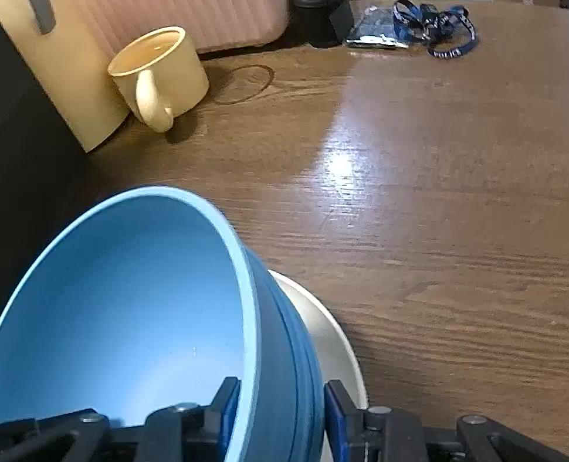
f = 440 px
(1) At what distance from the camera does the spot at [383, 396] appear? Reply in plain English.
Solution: The camera is 24.2 cm from the spot at [383, 396].
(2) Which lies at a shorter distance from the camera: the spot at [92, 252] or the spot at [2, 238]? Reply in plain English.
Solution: It looks like the spot at [92, 252] is nearer.
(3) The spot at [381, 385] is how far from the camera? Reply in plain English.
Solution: About 24.7 cm.
